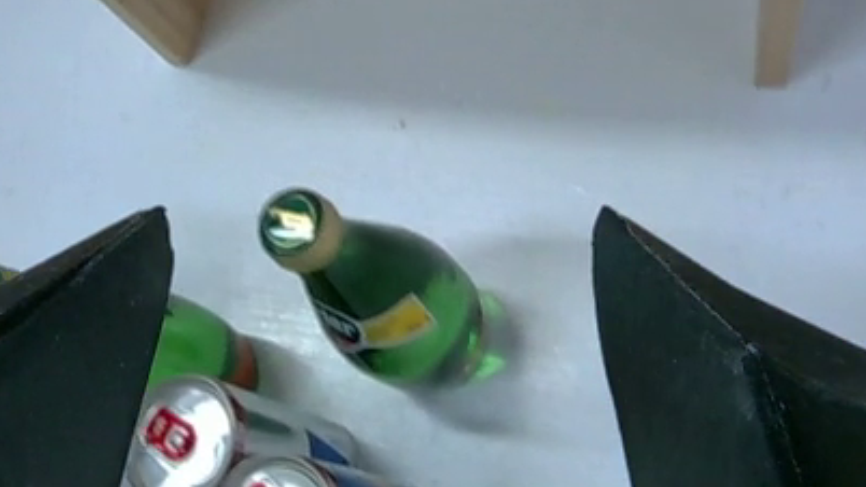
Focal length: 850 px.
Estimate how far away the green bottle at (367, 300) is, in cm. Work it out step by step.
True size ≈ 5.8 cm
Edges: (330, 338), (428, 240)
Apparent size = √((428 - 330)² + (338 - 240)²) = 139 px
Depth = focal length × true size / apparent size = 850 × 5.8 / 139 = 35.5 cm
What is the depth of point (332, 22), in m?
0.569
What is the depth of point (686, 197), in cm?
44.4
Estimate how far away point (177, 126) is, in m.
0.575
